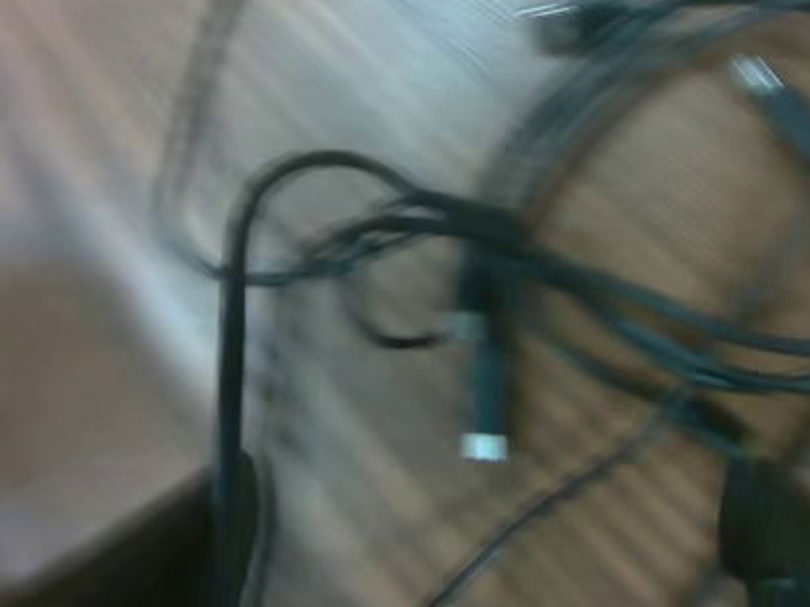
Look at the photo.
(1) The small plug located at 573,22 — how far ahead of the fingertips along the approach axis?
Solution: 142 mm
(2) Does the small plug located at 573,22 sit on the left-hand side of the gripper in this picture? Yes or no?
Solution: No
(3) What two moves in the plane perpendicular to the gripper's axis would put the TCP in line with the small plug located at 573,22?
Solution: 23 mm right, 52 mm up
